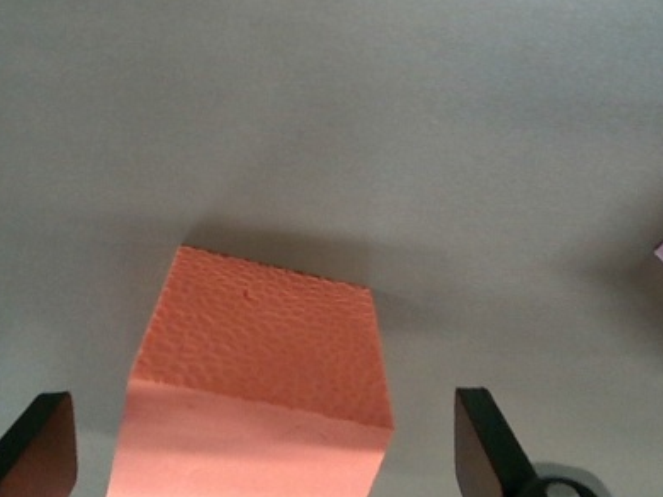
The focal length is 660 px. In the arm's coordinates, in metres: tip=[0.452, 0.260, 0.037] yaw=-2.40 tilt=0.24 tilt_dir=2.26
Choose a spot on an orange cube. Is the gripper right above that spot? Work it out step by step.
Orange cube: pixel (250, 416)
Going straight down, the gripper lands at: (265, 402)
Gap right in the image ≈ -0.002 m
Gap up in the image ≈ 0.010 m, ignoring height (the point only appears below the landing spot because of the viewpoint)
Image right, in the arm's axes = (cos(yaw), sin(yaw)) = (cos(-2.40), sin(-2.40)) = (-0.737, -0.675)
Image up, in the arm's axes = (-sin(yaw), cos(yaw)) = (0.675, -0.737)
Move = gap right * image right + gap up * image up = -0.002 * (-0.737, -0.675) + 0.010 * (0.675, -0.737) = (0.008, -0.006) m
New position = tip + move = (0.452, 0.260) + (0.008, -0.006) = (0.460, 0.254) m
Length of the move = sqrt(0.008^2 + (-0.006)^2) = 0.010 m
Lined up (within 0.02 m)? 0.010 < 0.02, so yes
